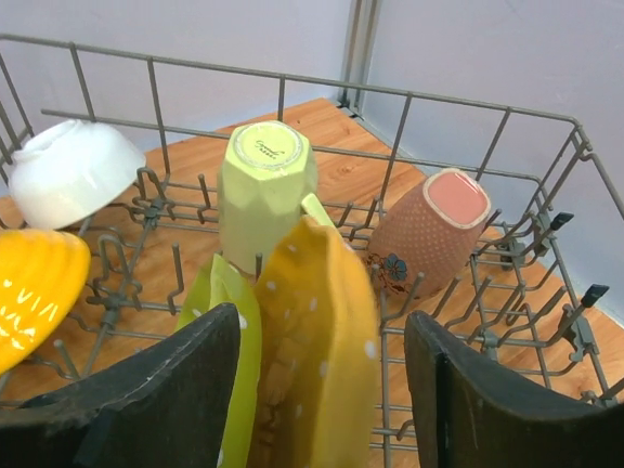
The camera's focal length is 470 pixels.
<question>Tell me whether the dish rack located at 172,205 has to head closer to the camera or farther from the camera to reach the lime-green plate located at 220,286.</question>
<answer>Closer.</answer>
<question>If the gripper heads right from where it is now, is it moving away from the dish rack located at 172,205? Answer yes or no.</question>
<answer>Yes.</answer>
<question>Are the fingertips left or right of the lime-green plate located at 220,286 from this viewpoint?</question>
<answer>Right.</answer>
